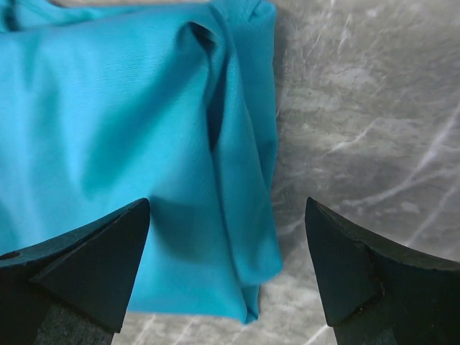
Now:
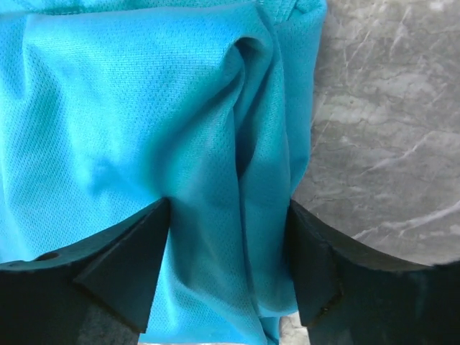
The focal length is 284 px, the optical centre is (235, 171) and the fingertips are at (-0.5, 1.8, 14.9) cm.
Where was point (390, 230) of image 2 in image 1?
[350, 207]
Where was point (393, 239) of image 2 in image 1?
[353, 216]
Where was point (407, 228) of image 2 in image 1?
[364, 206]
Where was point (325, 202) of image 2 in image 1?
[292, 182]
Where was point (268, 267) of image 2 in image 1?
[247, 238]
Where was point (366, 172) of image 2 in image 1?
[326, 155]
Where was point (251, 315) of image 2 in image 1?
[233, 286]
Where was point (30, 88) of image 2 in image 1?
[38, 86]
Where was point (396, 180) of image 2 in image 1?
[351, 161]
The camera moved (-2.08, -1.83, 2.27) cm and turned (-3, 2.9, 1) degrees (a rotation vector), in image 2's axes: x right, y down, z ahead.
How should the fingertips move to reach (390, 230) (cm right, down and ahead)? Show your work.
Same point in image 1: (350, 207)
Lens distortion: small
Without the rotation = (350, 207) rotated by (3, -2.9, -1) degrees = (334, 190)
Disparity in x = 334 - 390 = -56 px
Pixels from centre = 334 - 235 = 99 px
Depth = (focal length × move right - pixels from centre × move ahead) / disparity = (284 × (-2.08) - 99 × 2.27) / (-56) = (-590.72 - 224.73) / (-56) = -815.45 / (-56) = 14.6 cm
Right of the camera = (x - centre x) × depth / focal length = (390 - 235) × 14.6 / 284 = 8.0 cm
Down from the camera = (y - centre y) × depth / focal length = (230 - 171) × 14.6 / 284 = 3.0 cm
Offset = (right, down, depth) - fingertips = (8.0, 3.0, 14.6) - (-0.5, 1.8, 14.9) = (8.5, 1.2, -0.3) cm
Would closing now pinch that exact spot? no
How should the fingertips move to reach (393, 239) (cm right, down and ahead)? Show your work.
Same point in image 1: (353, 216)
Lens distortion: small
Without the rotation = (353, 216) rotated by (3, -2.9, -1) degrees = (336, 198)
Disparity in x = 336 - 393 = -57 px
Pixels from centre = 336 - 235 = 101 px
Depth = (focal length × move right - pixels from centre × move ahead) / disparity = (284 × (-2.08) - 101 × 2.27) / (-57) = (-590.72 - 229.27) / (-57) = -819.99 / (-57) = 14.4 cm
Right of the camera = (x - centre x) × depth / focal length = (393 - 235) × 14.4 / 284 = 8.0 cm
Down from the camera = (y - centre y) × depth / focal length = (239 - 171) × 14.4 / 284 = 3.4 cm
Offset = (right, down, depth) - fingertips = (8.0, 3.4, 14.4) - (-0.5, 1.8, 14.9) = (8.5, 1.6, -0.5) cm
Would closing now pinch that exact spot? no
